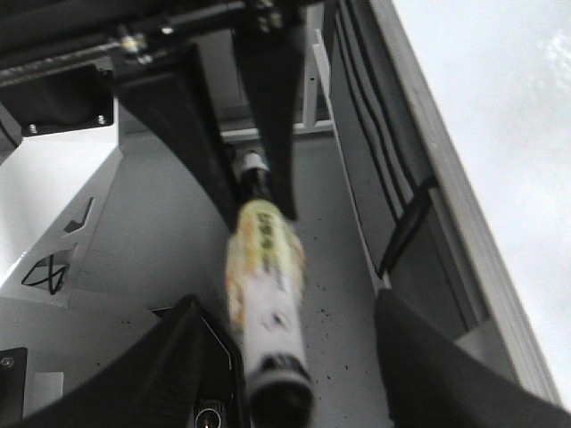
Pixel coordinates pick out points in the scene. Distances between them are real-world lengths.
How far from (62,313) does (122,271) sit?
695 mm

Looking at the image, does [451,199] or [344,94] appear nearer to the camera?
[451,199]

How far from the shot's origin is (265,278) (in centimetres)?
11.8

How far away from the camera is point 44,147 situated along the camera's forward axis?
0.46 meters

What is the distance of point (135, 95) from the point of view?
0.13m

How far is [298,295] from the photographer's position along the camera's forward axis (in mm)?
122

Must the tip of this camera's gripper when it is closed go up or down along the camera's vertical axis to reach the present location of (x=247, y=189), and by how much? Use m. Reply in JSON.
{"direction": "up", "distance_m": 0.037}

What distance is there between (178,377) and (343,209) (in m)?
1.19

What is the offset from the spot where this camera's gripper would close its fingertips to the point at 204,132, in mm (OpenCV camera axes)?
(-28, -55, 23)

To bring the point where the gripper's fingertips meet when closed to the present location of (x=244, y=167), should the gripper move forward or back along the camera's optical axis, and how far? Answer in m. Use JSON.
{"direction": "forward", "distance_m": 0.055}

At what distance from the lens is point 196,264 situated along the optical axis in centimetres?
121.0

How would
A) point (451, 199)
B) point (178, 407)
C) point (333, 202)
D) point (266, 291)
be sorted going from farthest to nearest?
1. point (333, 202)
2. point (451, 199)
3. point (266, 291)
4. point (178, 407)

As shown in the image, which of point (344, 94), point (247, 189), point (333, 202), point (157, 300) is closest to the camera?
point (247, 189)

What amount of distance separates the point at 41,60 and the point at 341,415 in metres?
1.02

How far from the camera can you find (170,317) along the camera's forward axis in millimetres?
94

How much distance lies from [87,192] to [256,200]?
366 millimetres

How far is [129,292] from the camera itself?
1.18 meters

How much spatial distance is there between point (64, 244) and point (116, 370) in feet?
1.52

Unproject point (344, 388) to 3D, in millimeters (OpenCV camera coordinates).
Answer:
(129, 425, 1017)

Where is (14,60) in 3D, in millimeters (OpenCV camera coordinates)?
(-81, -43, 131)

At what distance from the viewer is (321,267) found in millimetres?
1174

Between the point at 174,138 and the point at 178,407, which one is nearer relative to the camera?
the point at 178,407

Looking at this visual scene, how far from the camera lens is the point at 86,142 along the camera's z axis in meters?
0.46

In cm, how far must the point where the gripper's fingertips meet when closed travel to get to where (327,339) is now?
100.8

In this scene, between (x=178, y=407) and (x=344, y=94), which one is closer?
(x=178, y=407)

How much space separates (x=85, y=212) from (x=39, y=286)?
116mm

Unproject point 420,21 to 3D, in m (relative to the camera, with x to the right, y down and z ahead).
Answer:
(0.111, -0.155, 0.373)
